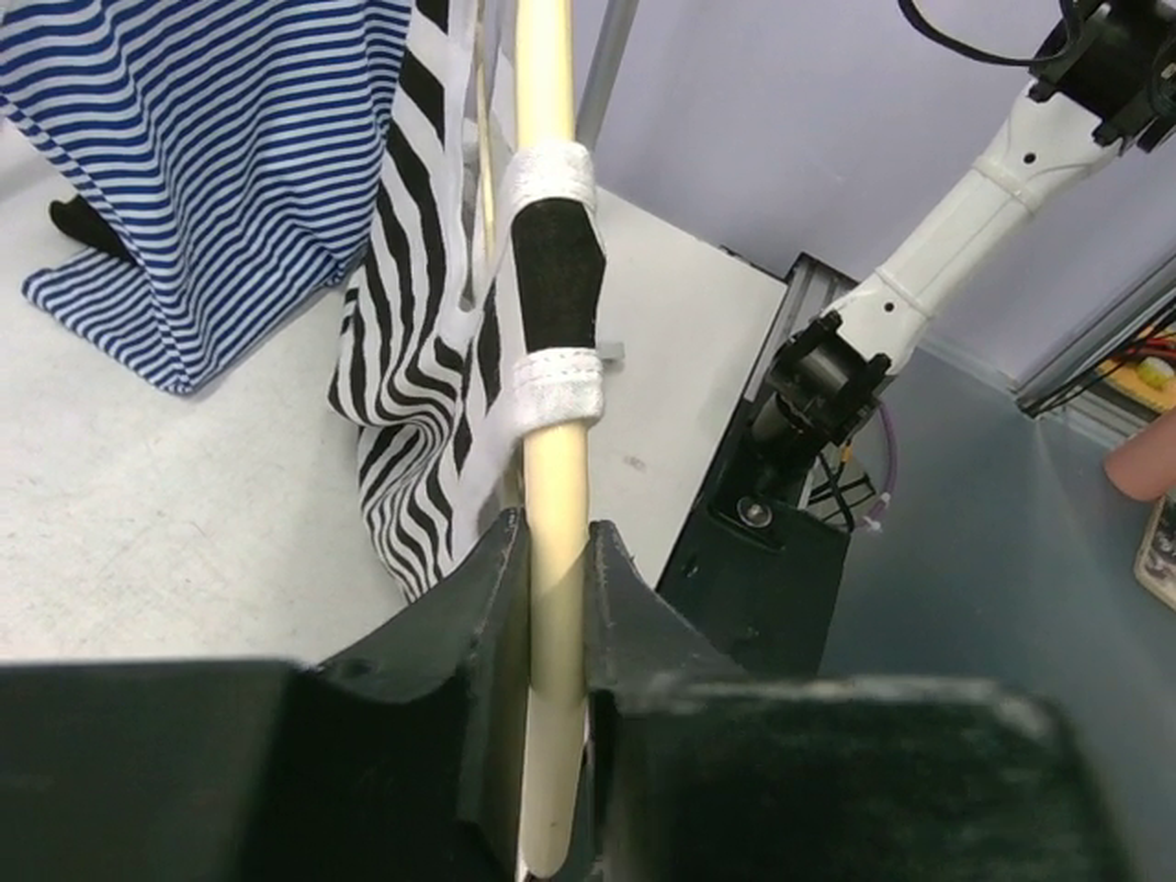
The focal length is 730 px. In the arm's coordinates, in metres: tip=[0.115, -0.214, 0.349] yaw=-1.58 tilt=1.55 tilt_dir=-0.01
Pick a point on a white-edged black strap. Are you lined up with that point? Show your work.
White-edged black strap: pixel (555, 276)
Where the gripper would land if lowered straight down: (559, 532)
Gap right in the picture ≈ -0.014 m
Gap up in the picture ≈ 0.020 m
Picture right, in the arm's axes = (cos(yaw), sin(yaw)) = (cos(-1.58), sin(-1.58)) = (-0.009, -1.000)
Picture up, in the arm's axes = (-sin(yaw), cos(yaw)) = (1.000, -0.009)
Move = gap right × picture right + gap up × picture up = -0.014 × (-0.009, -1.000) + 0.020 × (1.000, -0.009) = (0.020, 0.014) m
New position = tip + move = (0.115, -0.214) + (0.020, 0.014) = (0.135, -0.200) m
Distance to move = √(0.020² + 0.014²) = 0.024 m
Lined up (within 0.02 m)? 0.024 ≥ 0.02, so no
